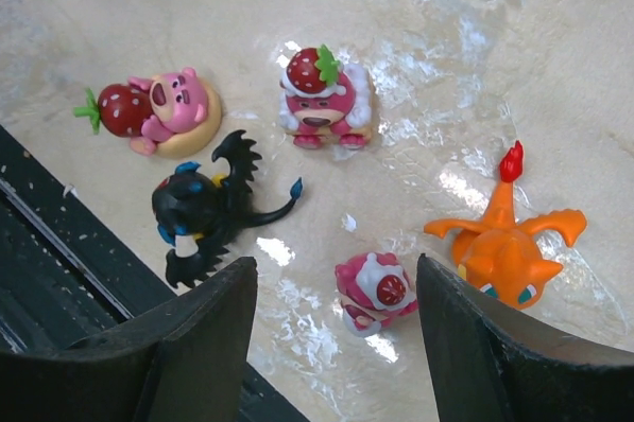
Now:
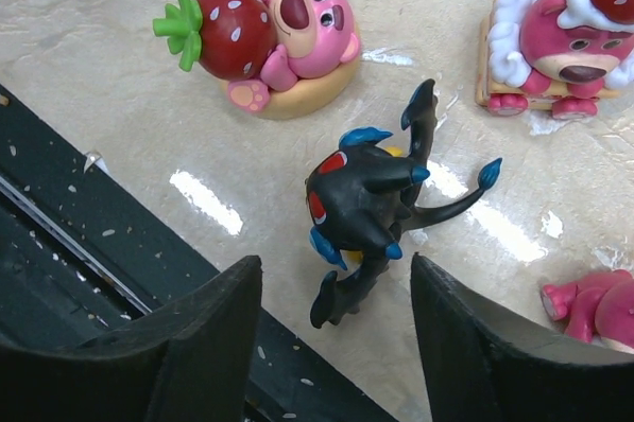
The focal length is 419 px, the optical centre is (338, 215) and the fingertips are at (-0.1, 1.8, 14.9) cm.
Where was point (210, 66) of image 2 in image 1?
[111, 131]
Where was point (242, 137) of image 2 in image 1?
[153, 171]
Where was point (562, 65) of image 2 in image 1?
[301, 117]
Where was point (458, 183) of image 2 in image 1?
[285, 196]
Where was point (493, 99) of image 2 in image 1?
[295, 138]
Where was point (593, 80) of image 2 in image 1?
[335, 124]
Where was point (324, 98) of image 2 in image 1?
[197, 143]
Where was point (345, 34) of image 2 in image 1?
[194, 105]
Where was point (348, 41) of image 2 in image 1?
[197, 109]
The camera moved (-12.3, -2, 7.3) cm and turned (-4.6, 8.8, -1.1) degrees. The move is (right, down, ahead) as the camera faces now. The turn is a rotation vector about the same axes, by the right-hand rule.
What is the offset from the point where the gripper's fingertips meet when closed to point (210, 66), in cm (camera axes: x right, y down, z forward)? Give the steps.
Match in image 1: (111, 131)
Lens distortion: small
Without the rotation = (111, 131) rotated by (4.6, -8.8, 1.1) degrees = (15, 79)
Disparity in x = 15 - 210 = -195 px
Pixels from centre = 15 - 338 = -323 px
Depth = (focal length * move right - pixels from centre * move ahead) / disparity = (419 * (-12.3) - (-323) * 7.3) / (-195) = (-5153.7 - (-2357.9)) / (-195) = -2795.8 / (-195) = 14.3 cm
Right of the camera = (x - centre x) * depth / focal length = (210 - 338) * 14.3 / 419 = -4.4 cm
Down from the camera = (y - centre y) * depth / focal length = (66 - 215) * 14.3 / 419 = -5.1 cm
Offset = (right, down, depth) - fingertips = (-4.4, -5.1, 14.3) - (-0.1, 1.8, 14.9) = (-4.3, -6.9, -0.6) cm
If I closed now, would that point be between the fingertips? no
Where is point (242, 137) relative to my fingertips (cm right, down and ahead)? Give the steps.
Match in image 1: (153, 171)
Lens distortion: small
Without the rotation = (153, 171) rotated by (4.6, -8.8, 1.1) degrees = (68, 127)
Disparity in x = 68 - 242 = -174 px
Pixels from centre = 68 - 338 = -270 px
Depth = (focal length * move right - pixels from centre * move ahead) / disparity = (419 * (-12.3) - (-270) * 7.3) / (-174) = (-5153.7 - (-1971)) / (-174) = -3182.7 / (-174) = 18.3 cm
Right of the camera = (x - centre x) * depth / focal length = (242 - 338) * 18.3 / 419 = -4.2 cm
Down from the camera = (y - centre y) * depth / focal length = (137 - 215) * 18.3 / 419 = -3.4 cm
Offset = (right, down, depth) - fingertips = (-4.2, -3.4, 18.3) - (-0.1, 1.8, 14.9) = (-4.1, -5.2, 3.4) cm
If I closed now, would that point be between the fingertips? no
